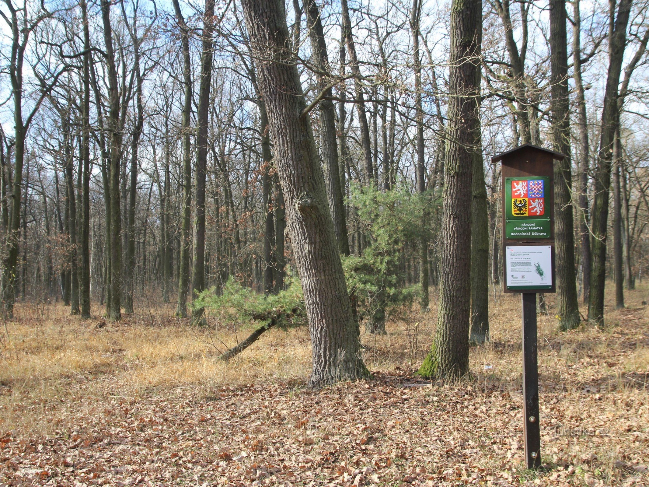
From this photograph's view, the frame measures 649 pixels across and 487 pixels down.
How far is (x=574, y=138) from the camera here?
1069cm

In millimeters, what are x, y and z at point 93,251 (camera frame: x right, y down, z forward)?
(-16177, 585, 30053)

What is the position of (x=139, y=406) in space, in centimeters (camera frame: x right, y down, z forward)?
(-262, 230, 610)

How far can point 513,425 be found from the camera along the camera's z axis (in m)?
4.84

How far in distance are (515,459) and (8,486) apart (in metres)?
4.50

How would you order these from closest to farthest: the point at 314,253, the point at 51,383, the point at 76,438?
the point at 76,438
the point at 314,253
the point at 51,383

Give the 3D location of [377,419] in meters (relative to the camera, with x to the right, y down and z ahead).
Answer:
(0.61, 2.03, 5.06)

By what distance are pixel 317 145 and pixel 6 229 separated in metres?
14.2

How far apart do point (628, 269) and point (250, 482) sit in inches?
1087

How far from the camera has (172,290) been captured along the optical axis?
79.8ft

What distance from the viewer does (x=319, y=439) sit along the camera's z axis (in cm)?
458

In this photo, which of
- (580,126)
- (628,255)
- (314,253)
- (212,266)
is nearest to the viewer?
(314,253)

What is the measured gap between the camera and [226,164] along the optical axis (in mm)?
22628

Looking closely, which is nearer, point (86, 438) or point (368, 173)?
point (86, 438)

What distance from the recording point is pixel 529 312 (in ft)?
12.6

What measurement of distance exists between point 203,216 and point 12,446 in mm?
9919

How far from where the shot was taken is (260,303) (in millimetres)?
8253

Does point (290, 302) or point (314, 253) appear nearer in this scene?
point (314, 253)

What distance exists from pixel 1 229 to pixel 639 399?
20669 mm

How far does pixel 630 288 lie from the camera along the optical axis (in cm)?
2647

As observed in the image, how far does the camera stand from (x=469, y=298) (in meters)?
6.49

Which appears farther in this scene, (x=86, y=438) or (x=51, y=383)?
(x=51, y=383)

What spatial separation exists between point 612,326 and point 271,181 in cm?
1265
